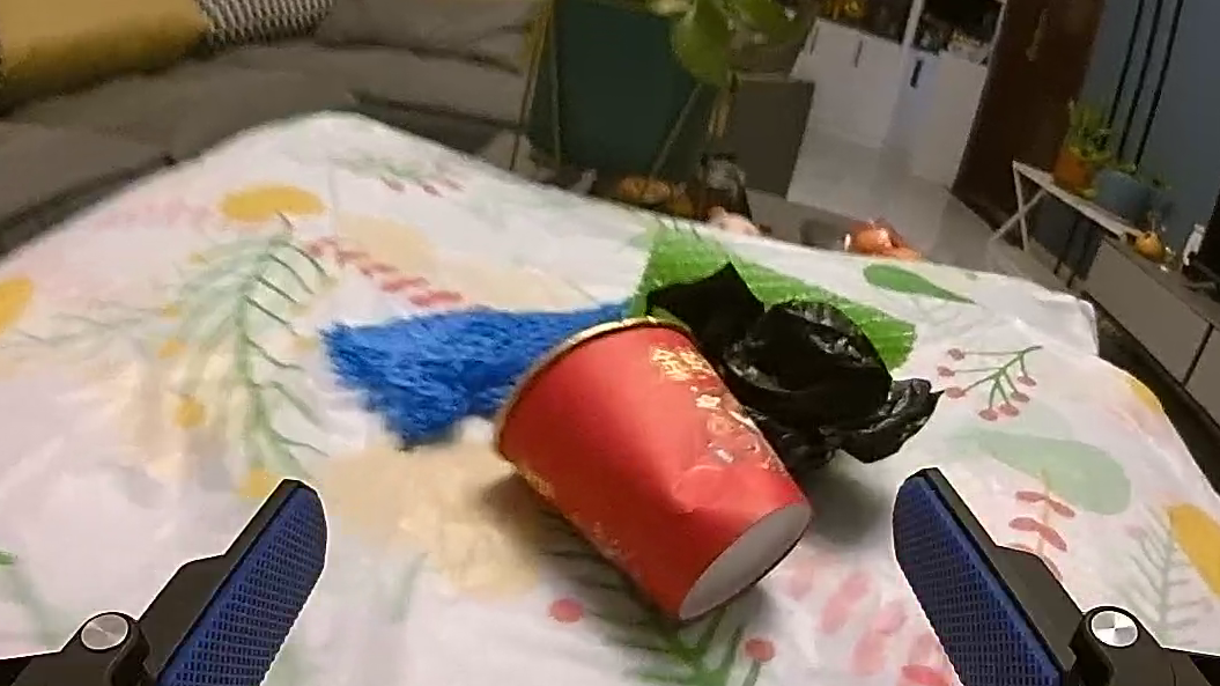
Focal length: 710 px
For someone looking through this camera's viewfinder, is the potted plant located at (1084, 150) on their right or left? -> right
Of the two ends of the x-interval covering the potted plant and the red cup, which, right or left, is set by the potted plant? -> right
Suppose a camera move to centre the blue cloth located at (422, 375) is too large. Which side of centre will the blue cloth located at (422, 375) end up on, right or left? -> right
